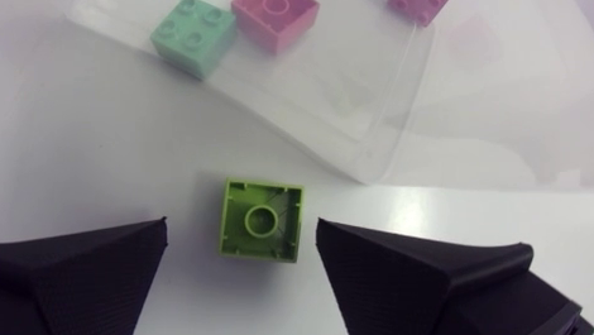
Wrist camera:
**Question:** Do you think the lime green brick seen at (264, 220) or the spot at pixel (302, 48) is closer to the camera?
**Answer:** The lime green brick seen at (264, 220) is in front.

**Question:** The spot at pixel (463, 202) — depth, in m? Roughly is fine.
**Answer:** Its depth is about 0.15 metres.

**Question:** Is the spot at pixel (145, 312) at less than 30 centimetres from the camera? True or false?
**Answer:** true

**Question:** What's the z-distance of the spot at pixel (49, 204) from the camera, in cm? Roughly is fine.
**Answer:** It's about 11 centimetres away.

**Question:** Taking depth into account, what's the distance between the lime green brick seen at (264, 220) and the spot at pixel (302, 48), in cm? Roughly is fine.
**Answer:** Around 10 centimetres, point to point.

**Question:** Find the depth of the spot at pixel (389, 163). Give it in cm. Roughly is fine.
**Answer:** 15 centimetres, roughly.

